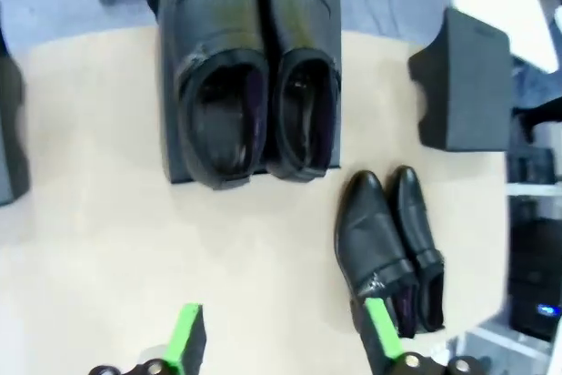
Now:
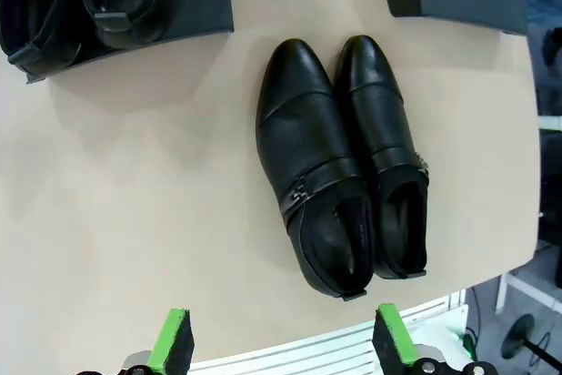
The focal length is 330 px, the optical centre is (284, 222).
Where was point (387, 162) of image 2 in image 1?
[427, 260]
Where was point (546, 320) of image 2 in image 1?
[502, 360]
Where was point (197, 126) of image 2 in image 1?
[294, 230]
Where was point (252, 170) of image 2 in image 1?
[328, 263]
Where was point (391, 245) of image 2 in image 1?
[425, 312]
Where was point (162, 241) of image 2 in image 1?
[261, 317]
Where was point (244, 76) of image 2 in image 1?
[327, 193]
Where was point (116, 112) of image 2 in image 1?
[231, 214]
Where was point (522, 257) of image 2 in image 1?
[492, 309]
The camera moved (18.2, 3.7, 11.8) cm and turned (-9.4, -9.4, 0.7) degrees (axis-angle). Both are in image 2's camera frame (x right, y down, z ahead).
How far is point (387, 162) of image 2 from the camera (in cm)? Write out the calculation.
Match in image 1: (427, 260)
Lens distortion: too large to triangulate
Depth by eye ≈ 29.5 cm
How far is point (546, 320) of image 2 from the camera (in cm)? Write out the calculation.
Match in image 1: (502, 360)
Lens distortion: too large to triangulate
Depth by eye ≈ 190.2 cm
